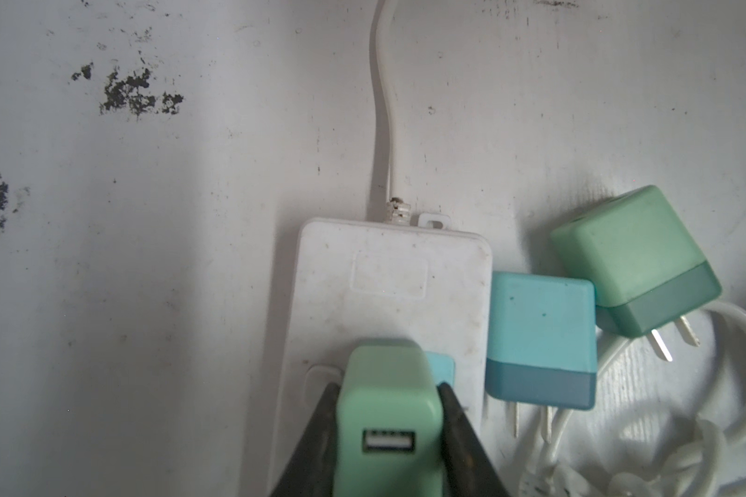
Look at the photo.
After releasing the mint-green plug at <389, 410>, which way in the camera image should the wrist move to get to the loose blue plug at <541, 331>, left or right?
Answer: right
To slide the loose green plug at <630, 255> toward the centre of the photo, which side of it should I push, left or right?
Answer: right
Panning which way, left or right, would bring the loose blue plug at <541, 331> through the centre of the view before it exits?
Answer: right
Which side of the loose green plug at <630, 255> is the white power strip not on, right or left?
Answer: right
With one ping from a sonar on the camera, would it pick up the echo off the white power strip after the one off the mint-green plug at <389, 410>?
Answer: yes
